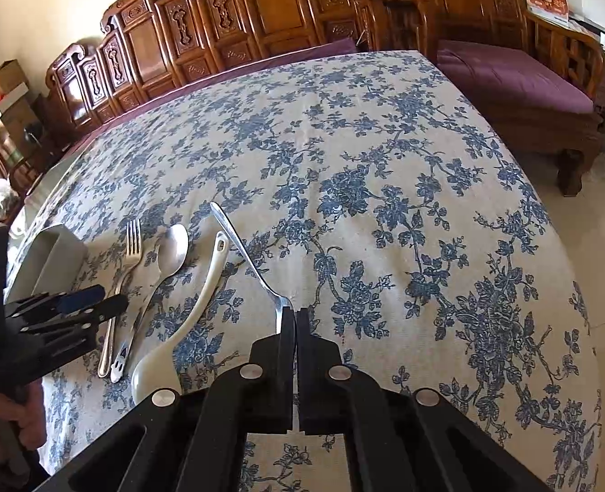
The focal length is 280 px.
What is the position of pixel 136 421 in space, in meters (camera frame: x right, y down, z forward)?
(-0.042, 0.045, 0.052)

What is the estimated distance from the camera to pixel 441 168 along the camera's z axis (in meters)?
0.245

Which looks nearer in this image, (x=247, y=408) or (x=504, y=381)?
(x=247, y=408)

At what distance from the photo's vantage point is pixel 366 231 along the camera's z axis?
22.1 cm

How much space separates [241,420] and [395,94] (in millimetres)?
425

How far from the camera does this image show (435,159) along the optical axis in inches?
10.02

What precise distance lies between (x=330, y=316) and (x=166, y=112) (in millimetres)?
631

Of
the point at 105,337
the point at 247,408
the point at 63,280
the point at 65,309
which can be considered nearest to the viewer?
the point at 247,408

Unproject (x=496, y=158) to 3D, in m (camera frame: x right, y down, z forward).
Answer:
(0.209, -0.095, 0.237)

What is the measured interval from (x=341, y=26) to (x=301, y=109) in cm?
91.2

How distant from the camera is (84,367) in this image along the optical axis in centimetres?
20.1

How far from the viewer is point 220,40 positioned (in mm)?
986

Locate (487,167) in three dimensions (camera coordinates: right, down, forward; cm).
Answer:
(19.0, -8.1, 23.3)

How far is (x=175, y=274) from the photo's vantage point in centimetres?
24.4

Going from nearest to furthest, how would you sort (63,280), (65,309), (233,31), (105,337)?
1. (65,309)
2. (105,337)
3. (63,280)
4. (233,31)

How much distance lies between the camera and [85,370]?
7.82 inches

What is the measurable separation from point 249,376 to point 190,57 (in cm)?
145.6

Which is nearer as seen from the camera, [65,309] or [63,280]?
[65,309]

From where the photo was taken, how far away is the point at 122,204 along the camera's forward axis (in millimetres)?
354

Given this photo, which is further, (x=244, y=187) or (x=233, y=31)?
(x=233, y=31)

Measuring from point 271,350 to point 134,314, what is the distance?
203mm

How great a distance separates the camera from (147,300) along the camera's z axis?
230 millimetres

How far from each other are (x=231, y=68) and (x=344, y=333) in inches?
51.88
